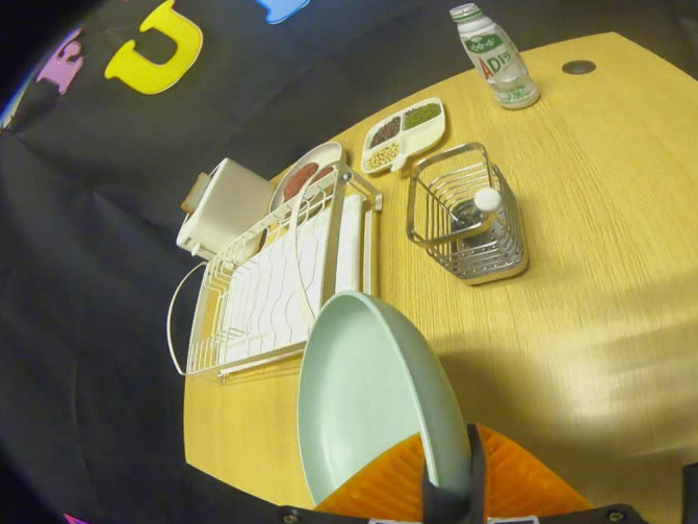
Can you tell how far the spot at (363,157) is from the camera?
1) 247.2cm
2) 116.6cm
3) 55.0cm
3

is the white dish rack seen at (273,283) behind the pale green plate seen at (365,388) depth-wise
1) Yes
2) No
1

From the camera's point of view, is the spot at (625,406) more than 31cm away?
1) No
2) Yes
1

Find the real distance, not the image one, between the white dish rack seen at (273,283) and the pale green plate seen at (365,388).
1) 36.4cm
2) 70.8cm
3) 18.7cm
1

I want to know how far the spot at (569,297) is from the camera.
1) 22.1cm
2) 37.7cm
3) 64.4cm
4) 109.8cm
1

